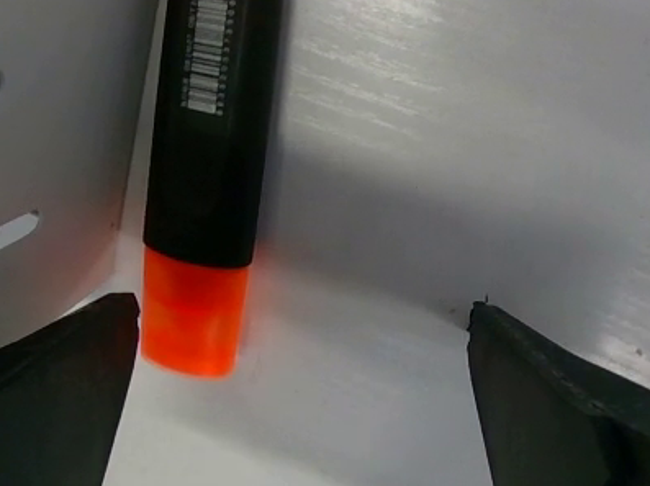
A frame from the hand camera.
> Which direction and how far sideways to align the fingertips with the orange cap? Roughly is fine.
left by 26 millimetres
